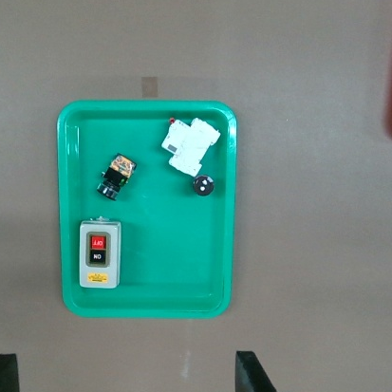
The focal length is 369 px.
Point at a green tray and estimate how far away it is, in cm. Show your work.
Location: (158, 263)
Opposite edges: (145, 317), (147, 101)
Apparent size = √((147 - 145)² + (317 - 101)²) = 216 px
True size ≈ 33.0 cm
Depth = focal length × true size / apparent size = 369 × 33.0 / 216 = 56.4 cm
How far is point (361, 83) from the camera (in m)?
0.546
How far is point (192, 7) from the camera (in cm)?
53.2
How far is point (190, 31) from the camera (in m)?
0.537
